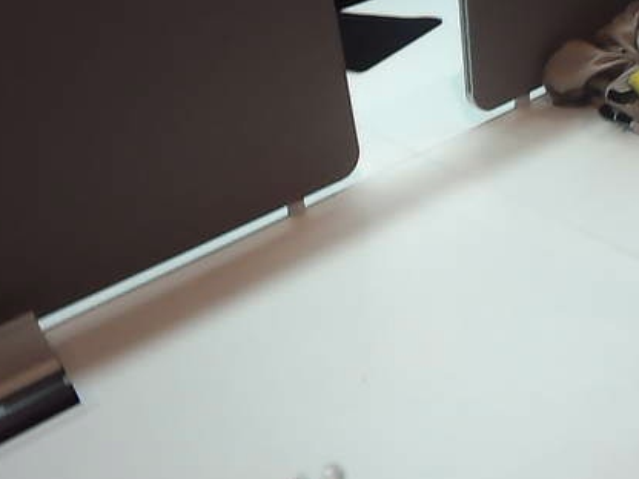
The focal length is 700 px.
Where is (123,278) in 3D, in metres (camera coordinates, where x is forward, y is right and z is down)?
(0.789, -0.213, 0.043)

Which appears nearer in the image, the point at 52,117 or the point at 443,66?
the point at 52,117

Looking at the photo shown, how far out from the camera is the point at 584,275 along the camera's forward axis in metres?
0.684

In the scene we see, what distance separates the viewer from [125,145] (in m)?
0.725

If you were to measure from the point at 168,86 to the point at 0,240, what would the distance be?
21.7 cm

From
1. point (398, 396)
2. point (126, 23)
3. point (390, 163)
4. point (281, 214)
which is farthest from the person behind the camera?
point (390, 163)

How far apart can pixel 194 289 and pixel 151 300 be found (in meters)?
0.048

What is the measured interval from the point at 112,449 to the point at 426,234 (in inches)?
15.55

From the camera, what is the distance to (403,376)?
2.034ft

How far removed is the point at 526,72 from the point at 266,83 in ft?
1.379

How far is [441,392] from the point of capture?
0.595 meters

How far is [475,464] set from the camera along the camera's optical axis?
1.731ft

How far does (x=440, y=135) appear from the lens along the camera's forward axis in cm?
100.2

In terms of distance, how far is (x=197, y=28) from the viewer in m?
0.713

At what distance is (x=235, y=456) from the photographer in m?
0.585

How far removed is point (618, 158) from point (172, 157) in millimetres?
544

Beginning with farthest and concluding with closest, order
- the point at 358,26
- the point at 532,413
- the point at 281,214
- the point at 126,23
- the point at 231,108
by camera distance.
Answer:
the point at 358,26 > the point at 281,214 > the point at 231,108 > the point at 126,23 > the point at 532,413

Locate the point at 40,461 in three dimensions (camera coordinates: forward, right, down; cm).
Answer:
(62.4, -23.6, 18.9)

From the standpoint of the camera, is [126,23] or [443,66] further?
[443,66]

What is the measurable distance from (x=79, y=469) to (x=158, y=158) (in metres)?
0.313

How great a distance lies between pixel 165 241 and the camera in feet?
2.616

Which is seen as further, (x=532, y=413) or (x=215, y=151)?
(x=215, y=151)

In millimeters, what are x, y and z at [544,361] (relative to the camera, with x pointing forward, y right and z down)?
(600, 198, 108)
